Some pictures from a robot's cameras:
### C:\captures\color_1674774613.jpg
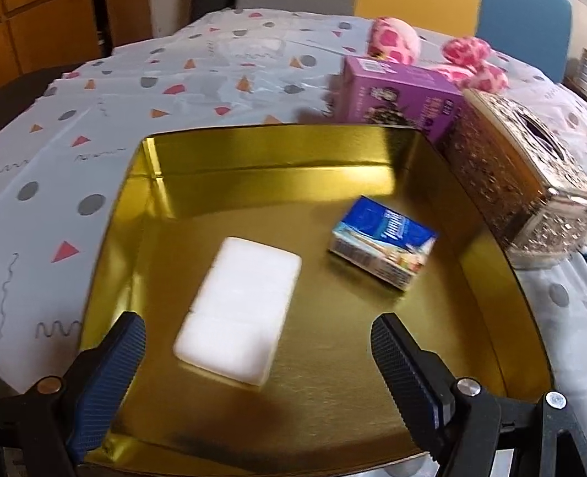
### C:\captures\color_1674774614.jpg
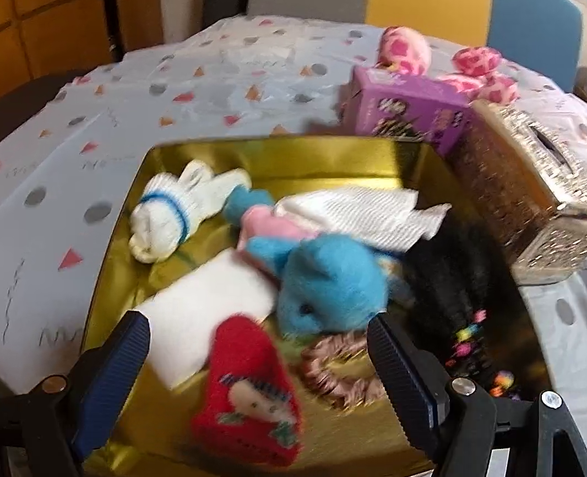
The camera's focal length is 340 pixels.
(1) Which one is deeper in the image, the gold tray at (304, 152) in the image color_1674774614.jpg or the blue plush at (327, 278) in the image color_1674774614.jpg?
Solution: the gold tray
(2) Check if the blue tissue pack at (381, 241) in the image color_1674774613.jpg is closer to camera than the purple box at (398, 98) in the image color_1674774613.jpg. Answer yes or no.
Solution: yes
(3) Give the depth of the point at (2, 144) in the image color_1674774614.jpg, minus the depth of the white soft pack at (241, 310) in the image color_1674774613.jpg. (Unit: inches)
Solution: 7.0 in
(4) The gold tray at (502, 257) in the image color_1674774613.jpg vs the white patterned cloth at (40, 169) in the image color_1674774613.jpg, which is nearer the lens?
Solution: the gold tray
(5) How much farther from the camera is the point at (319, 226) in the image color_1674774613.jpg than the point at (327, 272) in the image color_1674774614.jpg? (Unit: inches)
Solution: 4.4 in
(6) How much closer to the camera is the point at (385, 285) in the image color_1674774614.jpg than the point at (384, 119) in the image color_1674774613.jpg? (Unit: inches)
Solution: 4.3 in
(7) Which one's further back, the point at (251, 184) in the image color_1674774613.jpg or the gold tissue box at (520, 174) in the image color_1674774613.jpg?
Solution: the point at (251, 184) in the image color_1674774613.jpg
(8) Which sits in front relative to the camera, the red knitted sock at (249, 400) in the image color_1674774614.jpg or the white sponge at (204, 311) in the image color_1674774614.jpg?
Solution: the red knitted sock
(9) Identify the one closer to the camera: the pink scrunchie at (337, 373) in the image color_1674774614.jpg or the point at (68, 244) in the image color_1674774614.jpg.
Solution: the pink scrunchie at (337, 373) in the image color_1674774614.jpg
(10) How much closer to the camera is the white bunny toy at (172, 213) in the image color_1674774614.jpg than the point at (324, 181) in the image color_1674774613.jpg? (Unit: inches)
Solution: 3.7 in
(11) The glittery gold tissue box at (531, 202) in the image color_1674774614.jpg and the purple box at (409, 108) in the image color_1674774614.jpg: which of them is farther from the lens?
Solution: the purple box
